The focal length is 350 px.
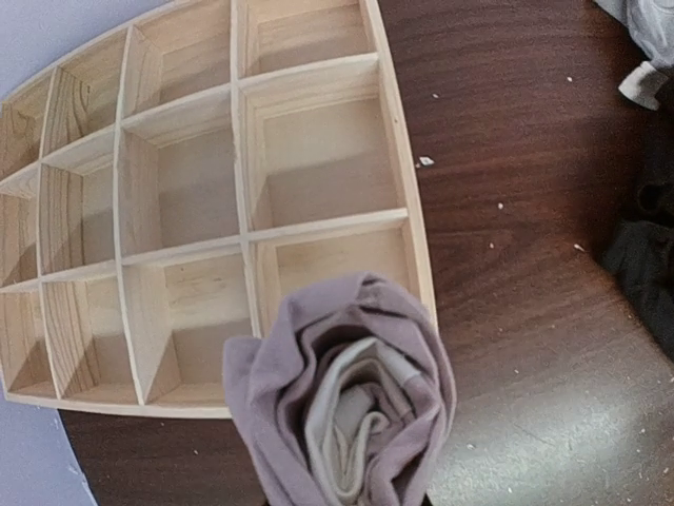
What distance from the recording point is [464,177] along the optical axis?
20.9 centimetres

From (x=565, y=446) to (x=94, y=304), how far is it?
1.206 feet

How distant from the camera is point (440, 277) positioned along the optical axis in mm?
209

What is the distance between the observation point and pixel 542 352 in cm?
20.2

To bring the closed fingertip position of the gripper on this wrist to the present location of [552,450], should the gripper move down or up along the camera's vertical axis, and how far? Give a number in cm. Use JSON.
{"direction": "down", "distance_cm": 8.1}

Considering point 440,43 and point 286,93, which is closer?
point 286,93

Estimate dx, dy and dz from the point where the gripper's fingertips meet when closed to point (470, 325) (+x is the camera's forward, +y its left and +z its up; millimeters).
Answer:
(114, -75, 14)

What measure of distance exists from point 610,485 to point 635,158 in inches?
10.16

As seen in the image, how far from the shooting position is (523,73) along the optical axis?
0.207 metres

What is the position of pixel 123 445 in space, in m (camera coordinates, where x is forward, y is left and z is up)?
(0.226, 0.185, -0.150)

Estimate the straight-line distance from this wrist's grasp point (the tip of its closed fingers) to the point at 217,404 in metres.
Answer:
0.111

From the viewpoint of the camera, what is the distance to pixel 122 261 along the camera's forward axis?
0.176 m

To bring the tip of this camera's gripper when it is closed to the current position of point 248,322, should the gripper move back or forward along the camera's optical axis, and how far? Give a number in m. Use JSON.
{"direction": "forward", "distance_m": 0.124}

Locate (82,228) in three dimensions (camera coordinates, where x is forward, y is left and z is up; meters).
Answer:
(0.227, 0.210, 0.028)

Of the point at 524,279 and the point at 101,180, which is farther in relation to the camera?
the point at 101,180

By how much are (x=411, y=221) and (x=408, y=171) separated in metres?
0.024

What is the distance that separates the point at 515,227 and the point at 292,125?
157 millimetres

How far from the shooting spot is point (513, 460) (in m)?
0.201

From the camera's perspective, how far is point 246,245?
0.169 meters

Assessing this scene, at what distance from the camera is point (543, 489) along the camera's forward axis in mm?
198

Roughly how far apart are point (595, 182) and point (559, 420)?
167 millimetres

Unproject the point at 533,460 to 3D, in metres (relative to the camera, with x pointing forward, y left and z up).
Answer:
(0.200, -0.132, -0.139)

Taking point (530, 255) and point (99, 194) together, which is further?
point (99, 194)

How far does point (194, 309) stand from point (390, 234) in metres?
0.137

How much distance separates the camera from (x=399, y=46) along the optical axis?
0.215 metres
